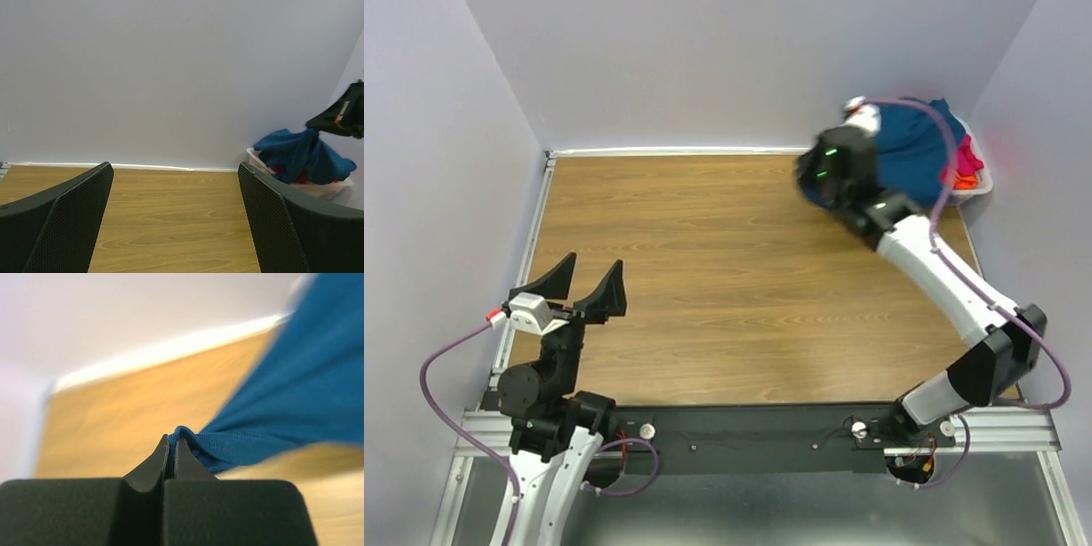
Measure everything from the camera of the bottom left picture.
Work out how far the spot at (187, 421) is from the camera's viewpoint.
515 millimetres
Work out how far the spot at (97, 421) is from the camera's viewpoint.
640 millimetres
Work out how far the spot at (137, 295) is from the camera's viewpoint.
443 millimetres
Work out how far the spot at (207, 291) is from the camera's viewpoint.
442 millimetres
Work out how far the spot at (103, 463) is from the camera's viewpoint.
576 millimetres
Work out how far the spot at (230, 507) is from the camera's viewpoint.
32 millimetres
